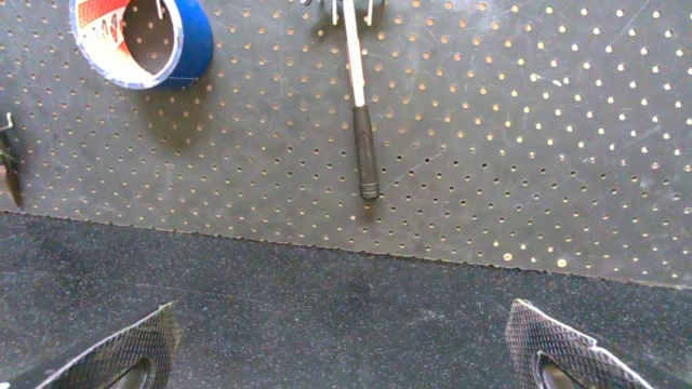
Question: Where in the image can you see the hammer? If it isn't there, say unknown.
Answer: (357, 97)

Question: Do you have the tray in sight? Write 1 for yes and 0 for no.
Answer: 0

